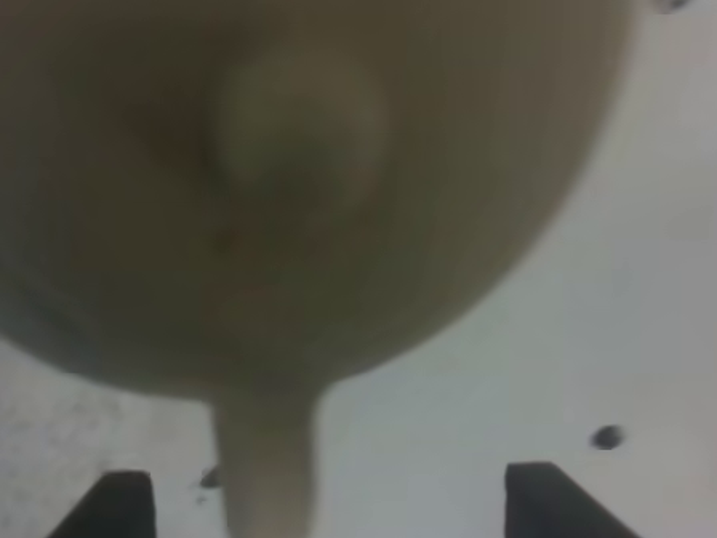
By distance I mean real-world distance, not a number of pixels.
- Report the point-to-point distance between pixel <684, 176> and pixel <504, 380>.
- About 50 mm.
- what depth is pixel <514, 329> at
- About 186 mm.
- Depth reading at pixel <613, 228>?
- About 184 mm.
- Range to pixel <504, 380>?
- About 190 mm.
